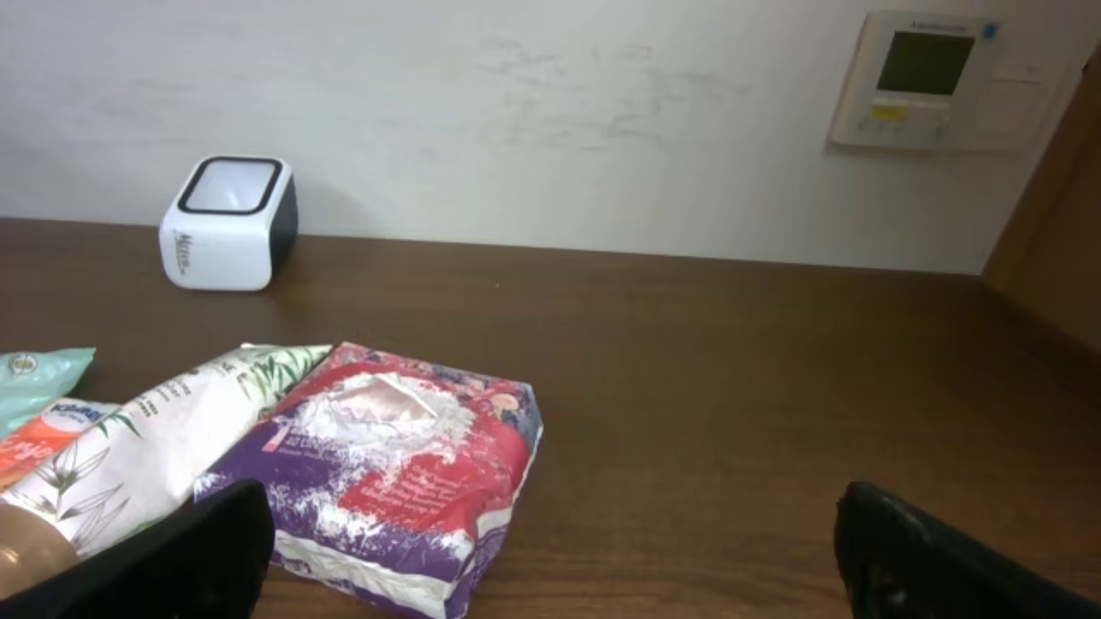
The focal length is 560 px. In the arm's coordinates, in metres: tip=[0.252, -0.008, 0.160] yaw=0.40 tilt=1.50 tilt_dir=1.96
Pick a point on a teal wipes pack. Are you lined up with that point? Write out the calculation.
Teal wipes pack: pixel (40, 375)
Spot straight below the gripper: below the image
Offset right in the image ≈ -0.290 m
Offset up in the image ≈ 0.200 m
Image right, in the arm's axes = (cos(yaw), sin(yaw)) = (cos(0.40), sin(0.40)) = (0.921, 0.389)
Image up, in the arm's axes = (-sin(yaw), cos(yaw)) = (-0.389, 0.921)
Move = offset right × image right + offset up × image up = -0.290 × (0.921, 0.389) + 0.200 × (-0.389, 0.921) = (-0.345, 0.071) m
New position = tip + move = (0.252, -0.008) + (-0.345, 0.071) = (-0.093, 0.063) m
Length of the move = √((-0.345)² + 0.071²) = 0.352 m
Lined up (within 0.02 m)? 0.352 ≥ 0.02, so no
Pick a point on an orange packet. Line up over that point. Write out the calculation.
Orange packet: pixel (66, 418)
Spot straight below the gripper: below the image
Offset right in the image ≈ -0.256 m
Offset up in the image ≈ 0.171 m
Image right, in the arm's axes = (cos(yaw), sin(yaw)) = (cos(0.40), sin(0.40)) = (0.921, 0.389)
Image up, in the arm's axes = (-sin(yaw), cos(yaw)) = (-0.389, 0.921)
Move = offset right × image right + offset up × image up = -0.256 × (0.921, 0.389) + 0.171 × (-0.389, 0.921) = (-0.302, 0.058) m
New position = tip + move = (0.252, -0.008) + (-0.302, 0.058) = (-0.050, 0.050) m
Length of the move = √((-0.302)² + 0.058²) = 0.308 m
Lined up before moving (within 0.02 m)? 0.308 ≥ 0.02, so no
